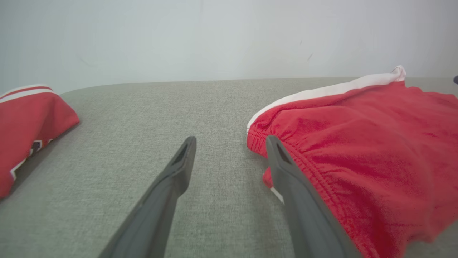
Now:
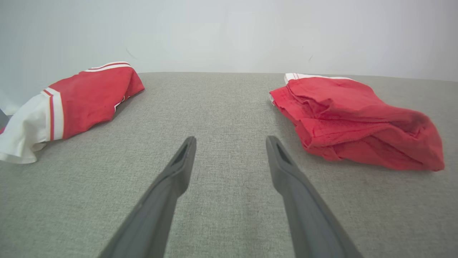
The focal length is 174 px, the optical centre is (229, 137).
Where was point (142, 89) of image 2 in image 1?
[75, 122]
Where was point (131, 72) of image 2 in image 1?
[51, 100]
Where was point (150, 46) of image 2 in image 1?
[106, 49]
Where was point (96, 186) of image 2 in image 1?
out of view
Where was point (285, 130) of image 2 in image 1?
hidden
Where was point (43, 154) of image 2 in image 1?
out of view
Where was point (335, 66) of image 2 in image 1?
[338, 66]
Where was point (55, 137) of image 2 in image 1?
out of view
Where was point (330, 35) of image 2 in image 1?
[332, 28]
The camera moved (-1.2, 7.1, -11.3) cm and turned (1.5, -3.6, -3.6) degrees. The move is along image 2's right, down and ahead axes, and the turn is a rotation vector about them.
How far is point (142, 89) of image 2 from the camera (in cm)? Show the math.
In image 1: (75, 122)
Lens distortion: too large to triangulate
Depth by eye ≈ 34.9 cm
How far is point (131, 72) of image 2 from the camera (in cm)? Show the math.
In image 1: (51, 100)
Lens distortion: too large to triangulate
Depth by eye ≈ 31.9 cm
